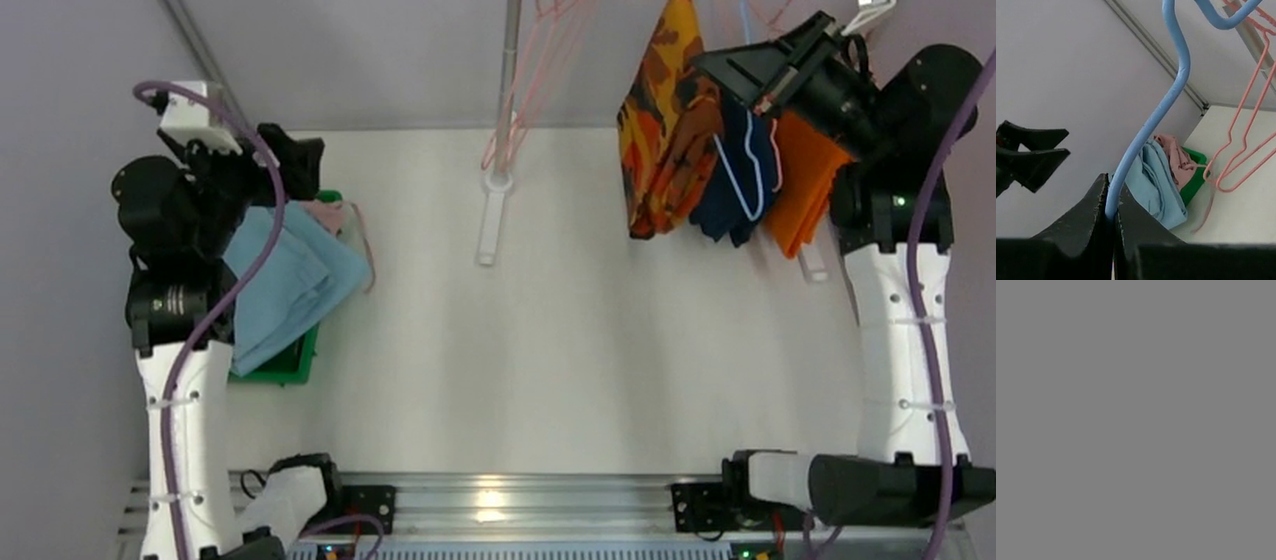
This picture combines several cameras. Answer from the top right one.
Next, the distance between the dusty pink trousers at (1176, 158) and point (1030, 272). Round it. approximately 83 centimeters
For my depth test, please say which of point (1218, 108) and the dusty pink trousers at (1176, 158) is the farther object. point (1218, 108)
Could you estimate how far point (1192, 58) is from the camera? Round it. approximately 94 centimeters
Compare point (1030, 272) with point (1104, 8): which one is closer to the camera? point (1030, 272)
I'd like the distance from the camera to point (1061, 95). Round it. approximately 90 centimeters
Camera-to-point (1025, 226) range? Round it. approximately 92 centimeters
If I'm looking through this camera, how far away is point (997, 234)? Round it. approximately 88 centimeters
